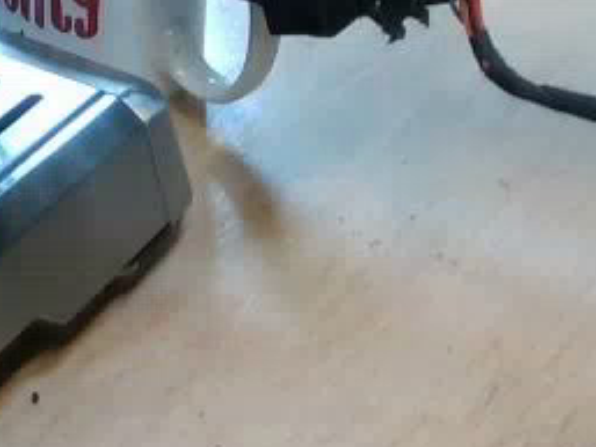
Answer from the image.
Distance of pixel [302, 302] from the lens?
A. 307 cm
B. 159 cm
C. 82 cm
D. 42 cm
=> D
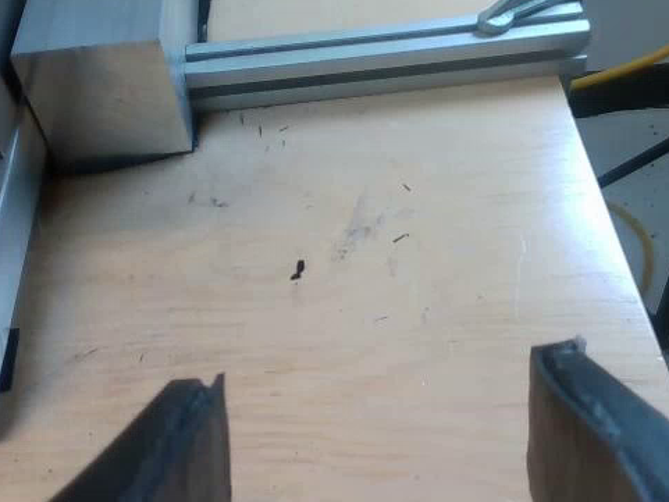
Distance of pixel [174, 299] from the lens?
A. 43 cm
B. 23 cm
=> A
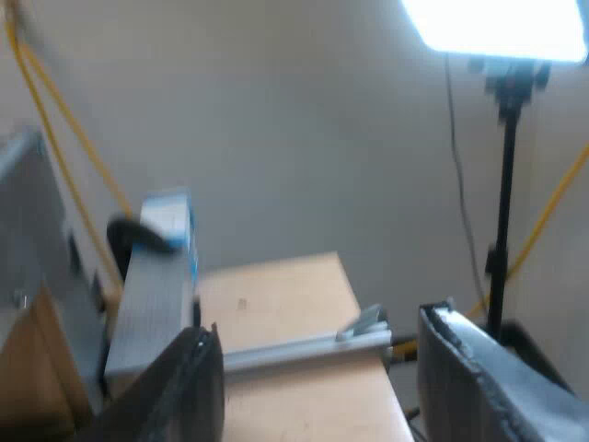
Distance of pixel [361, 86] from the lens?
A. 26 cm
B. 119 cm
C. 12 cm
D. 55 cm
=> B
